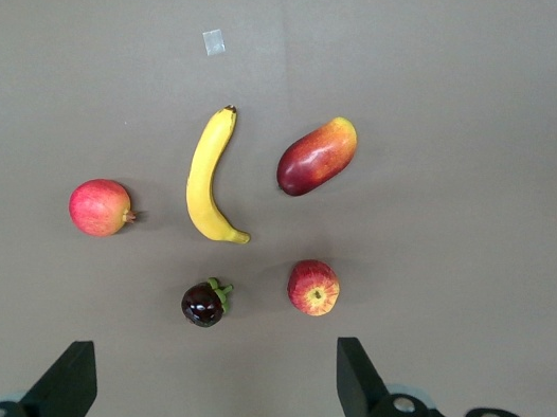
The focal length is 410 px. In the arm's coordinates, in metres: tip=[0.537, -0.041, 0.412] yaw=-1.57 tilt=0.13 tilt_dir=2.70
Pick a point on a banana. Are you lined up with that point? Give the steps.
Banana: at (207, 218)
Where the gripper would land: (254, 177)
Error right in the image ≈ -0.063 m
Error up in the image ≈ -0.050 m
Image right, in the arm's axes = (cos(yaw), sin(yaw)) = (cos(-1.57), sin(-1.57)) = (0.001, -1.000)
Image up, in the arm's axes = (-sin(yaw), cos(yaw)) = (1.000, 0.001)
Move = error right × image right + error up × image up = -0.063 × (0.001, -1.000) + (-0.050) × (1.000, 0.001) = (-0.050, 0.063) m
Goal = tip + move = (0.537, -0.041) + (-0.050, 0.063) = (0.487, 0.022) m
Length of the move = √((-0.050)² + 0.063²) = 0.080 m
Lined up (within 0.02 m)? 0.080 ≥ 0.02, so no
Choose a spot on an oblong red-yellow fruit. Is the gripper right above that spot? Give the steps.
Oblong red-yellow fruit: at (318, 157)
Where the gripper would land: (254, 177)
Error right in the image ≈ 0.081 m
Error up in the image ≈ 0.034 m
Image right, in the arm's axes = (cos(yaw), sin(yaw)) = (cos(-1.57), sin(-1.57)) = (0.001, -1.000)
Image up, in the arm's axes = (-sin(yaw), cos(yaw)) = (1.000, 0.001)
Move = error right × image right + error up × image up = 0.081 × (0.001, -1.000) + 0.034 × (1.000, 0.001) = (0.034, -0.081) m
Goal = tip + move = (0.537, -0.041) + (0.034, -0.081) = (0.571, -0.122) m
Length of the move = √(0.034² + (-0.081)²) = 0.088 m
Lined up (within 0.02 m)? 0.088 ≥ 0.02, so no
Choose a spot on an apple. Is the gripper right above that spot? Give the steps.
Apple: at (312, 289)
Where the gripper would land: (254, 177)
Error right in the image ≈ 0.078 m
Error up in the image ≈ -0.139 m
Image right, in the arm's axes = (cos(yaw), sin(yaw)) = (cos(-1.57), sin(-1.57)) = (0.001, -1.000)
Image up, in the arm's axes = (-sin(yaw), cos(yaw)) = (1.000, 0.001)
Move = error right × image right + error up × image up = 0.078 × (0.001, -1.000) + (-0.139) × (1.000, 0.001) = (-0.139, -0.078) m
Goal = tip + move = (0.537, -0.041) + (-0.139, -0.078) = (0.398, -0.119) m
Length of the move = √((-0.139)² + (-0.078)²) = 0.159 m
Lined up (within 0.02 m)? 0.159 ≥ 0.02, so no
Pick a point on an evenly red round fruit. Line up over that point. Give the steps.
Evenly red round fruit: at (101, 202)
Where the gripper would land: (254, 177)
Error right in the image ≈ -0.193 m
Error up in the image ≈ -0.021 m
Image right, in the arm's axes = (cos(yaw), sin(yaw)) = (cos(-1.57), sin(-1.57)) = (0.001, -1.000)
Image up, in the arm's axes = (-sin(yaw), cos(yaw)) = (1.000, 0.001)
Move = error right × image right + error up × image up = -0.193 × (0.001, -1.000) + (-0.021) × (1.000, 0.001) = (-0.021, 0.193) m
Goal = tip + move = (0.537, -0.041) + (-0.021, 0.193) = (0.516, 0.152) m
Length of the move = √((-0.021)² + 0.193²) = 0.194 m
Lined up already (within 0.02 m)? 0.194 ≥ 0.02, so no
